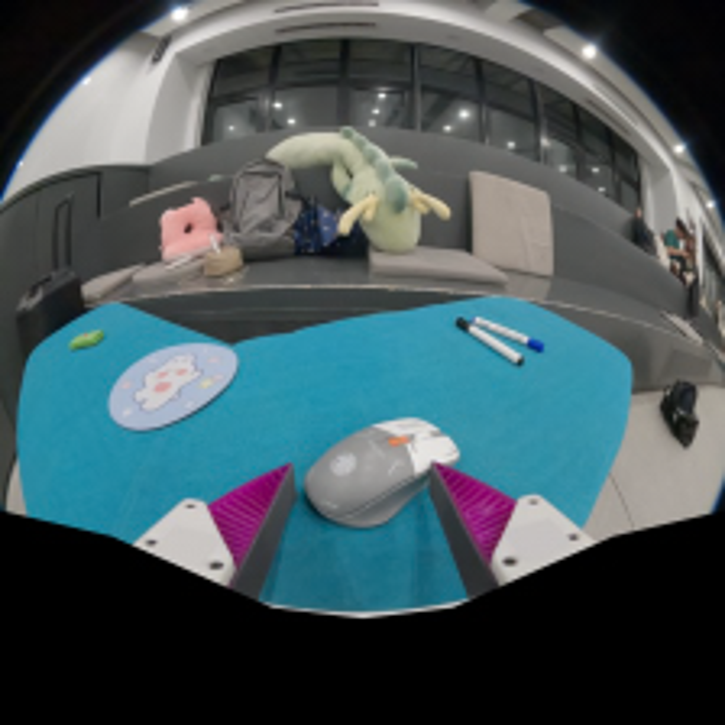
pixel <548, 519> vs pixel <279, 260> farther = pixel <279, 260>
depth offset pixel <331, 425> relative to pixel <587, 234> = -84.1 centimetres
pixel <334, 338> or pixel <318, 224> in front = pixel <334, 338>
